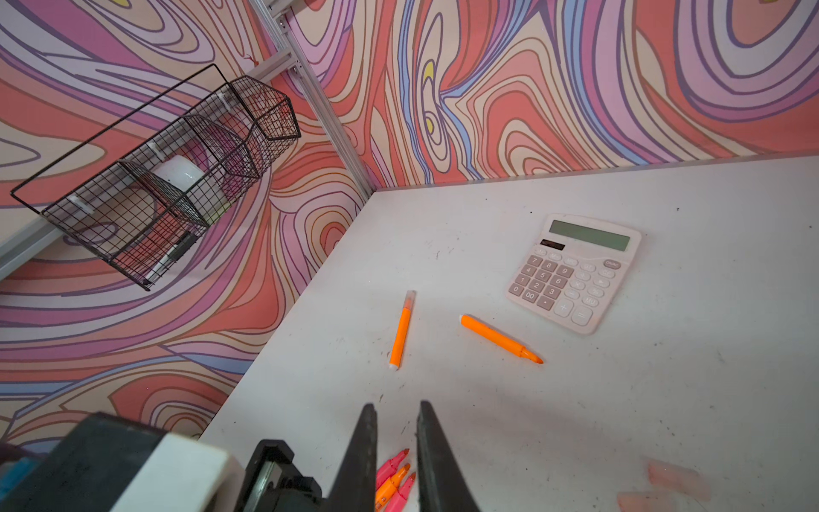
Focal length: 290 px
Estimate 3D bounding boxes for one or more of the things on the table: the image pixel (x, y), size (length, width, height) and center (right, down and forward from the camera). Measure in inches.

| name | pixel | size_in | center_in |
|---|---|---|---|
| pink calculator | [576, 266] | [5.8, 4.4, 1.6] | [8.7, 0.7, 16.0] |

